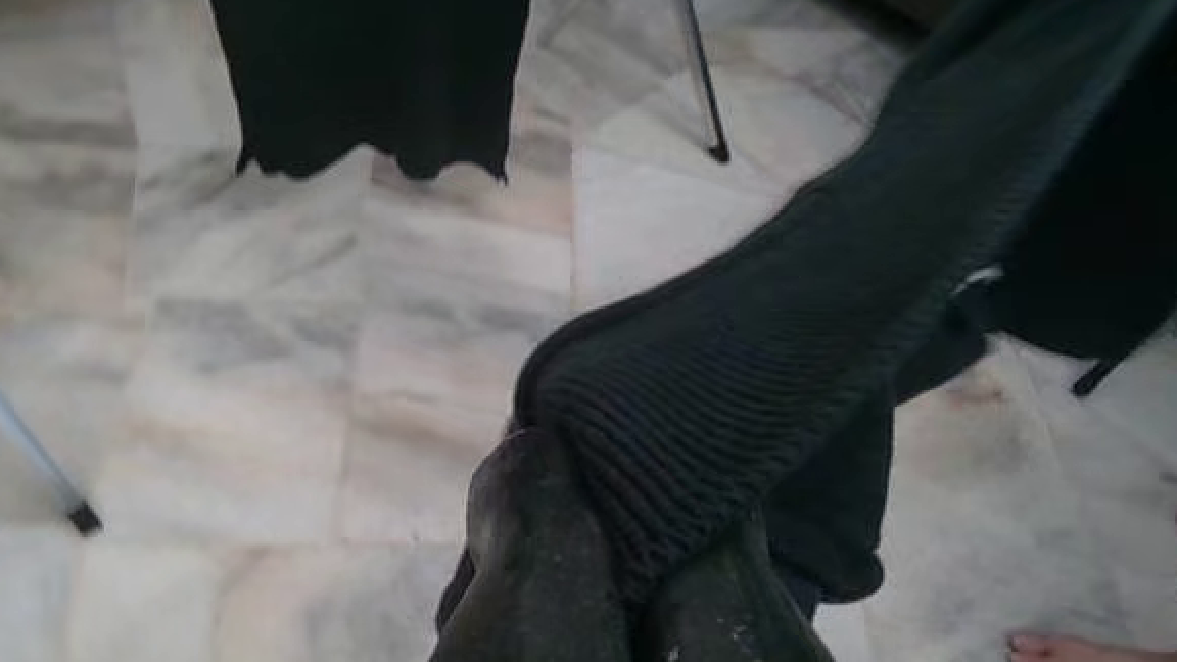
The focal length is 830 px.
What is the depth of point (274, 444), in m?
0.91
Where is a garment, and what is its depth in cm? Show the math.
Position in the image: (385, 50)
Edge pixels: (229, 63), (515, 63)
Span in the image = 515 - 229 = 286 px
Physical span: about 31.8 cm
Distance = focal length * physical span / span in the image = 830 * 31.8 / 286 = 92.3 cm
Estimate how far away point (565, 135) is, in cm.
126.3
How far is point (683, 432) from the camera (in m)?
0.07
